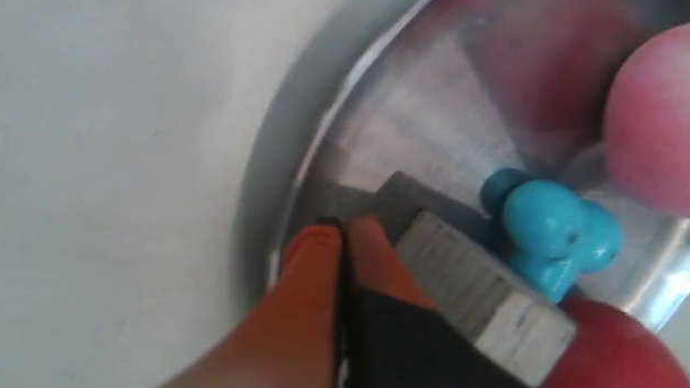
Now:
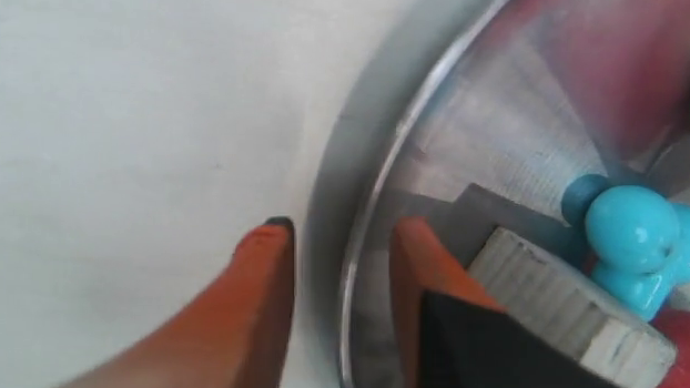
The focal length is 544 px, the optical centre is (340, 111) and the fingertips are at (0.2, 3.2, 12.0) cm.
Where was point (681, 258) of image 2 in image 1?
[586, 247]
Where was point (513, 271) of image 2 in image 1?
[434, 247]
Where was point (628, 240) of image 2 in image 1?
[540, 228]
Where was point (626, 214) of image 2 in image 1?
[539, 206]
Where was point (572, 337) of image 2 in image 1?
[481, 305]
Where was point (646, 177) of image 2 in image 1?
[559, 175]
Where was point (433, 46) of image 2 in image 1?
[361, 39]
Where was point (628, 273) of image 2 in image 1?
[539, 258]
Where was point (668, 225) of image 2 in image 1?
[576, 218]
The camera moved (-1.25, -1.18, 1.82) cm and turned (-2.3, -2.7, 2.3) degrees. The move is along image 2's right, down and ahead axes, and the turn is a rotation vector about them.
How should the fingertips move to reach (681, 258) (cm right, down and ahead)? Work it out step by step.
Match in image 1: (586, 247)
Lens distortion: small
Without the rotation = (586, 247) rotated by (2.3, 2.7, -2.3) degrees = (620, 216)
Parallax in x = 620 - 681 = -61 px
Pixels from centre = 620 - 340 = 280 px
Depth = (focal length × move right - pixels from centre × move ahead) / parallax = (544 × (-1.25) - 280 × 1.82) / (-61) = (-680 - 509.6) / (-61) = -1189.6 / (-61) = 19.5 cm
Right of the camera = (x - centre x) × depth / focal length = (681 - 340) × 19.5 / 544 = 12.2 cm
Down from the camera = (y - centre y) × depth / focal length = (258 - 111) × 19.5 / 544 = 5.3 cm
From the fingertips = (right, down, depth) - fingertips = (12.2, 5.3, 19.5) - (0.2, 3.2, 12.0) = (12.0, 2.1, 7.5) cm
If I closed now, would that point be between the fingertips? no
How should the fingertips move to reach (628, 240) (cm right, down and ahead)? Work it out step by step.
Match in image 1: (540, 228)
Lens distortion: small
Without the rotation = (540, 228) rotated by (2.3, 2.7, -2.3) degrees = (572, 199)
Parallax in x = 572 - 628 = -56 px
Pixels from centre = 572 - 340 = 232 px
Depth = (focal length × move right - pixels from centre × move ahead) / parallax = (544 × (-1.25) - 232 × 1.82) / (-56) = (-680 - 422.24) / (-56) = -1102.24 / (-56) = 19.7 cm
Right of the camera ≈ 10.3 cm
Down from the camera ≈ 4.6 cm
From the fingertips = (right, down, depth) - fingertips = (10.3, 4.6, 19.7) - (0.2, 3.2, 12.0) = (10.1, 1.4, 7.7) cm
If I closed now, would that point be between the fingertips? no
